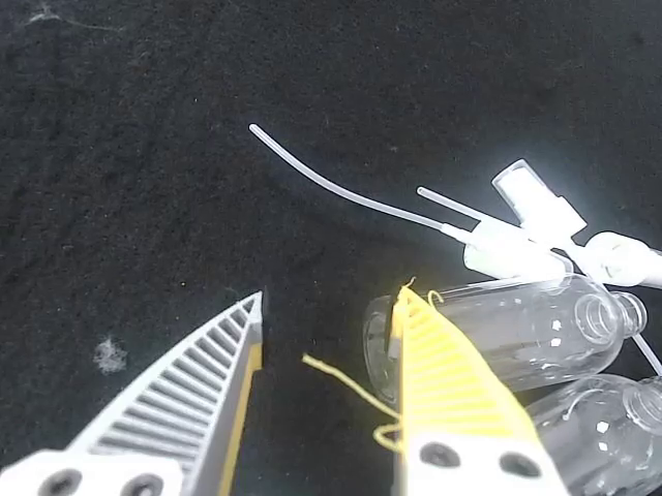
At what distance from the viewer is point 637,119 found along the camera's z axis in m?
0.271

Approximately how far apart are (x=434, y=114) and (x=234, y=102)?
10.2cm

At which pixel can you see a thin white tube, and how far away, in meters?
(338, 189), 0.214 meters

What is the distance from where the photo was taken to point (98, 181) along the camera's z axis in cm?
19.4

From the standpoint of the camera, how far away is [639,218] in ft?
0.798

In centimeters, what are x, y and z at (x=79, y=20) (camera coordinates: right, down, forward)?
(-11.4, -10.5, 22.4)

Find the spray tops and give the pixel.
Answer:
(511, 253)

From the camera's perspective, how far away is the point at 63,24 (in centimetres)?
22.1

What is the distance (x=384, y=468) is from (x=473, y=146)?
0.157 meters

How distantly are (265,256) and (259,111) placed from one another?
7.4 cm

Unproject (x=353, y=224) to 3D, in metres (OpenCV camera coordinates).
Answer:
(0.015, -0.007, 0.209)

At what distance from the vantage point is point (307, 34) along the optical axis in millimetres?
247

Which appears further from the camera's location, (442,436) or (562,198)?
(562,198)

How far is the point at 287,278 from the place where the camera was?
19.3 cm

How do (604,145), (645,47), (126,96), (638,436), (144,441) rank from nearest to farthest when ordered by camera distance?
(144,441) < (638,436) < (126,96) < (604,145) < (645,47)

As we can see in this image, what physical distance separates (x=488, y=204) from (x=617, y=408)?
0.328ft

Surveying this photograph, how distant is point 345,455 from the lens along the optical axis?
17.2 centimetres

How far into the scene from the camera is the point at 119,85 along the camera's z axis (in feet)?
0.702

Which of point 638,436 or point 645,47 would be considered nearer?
point 638,436
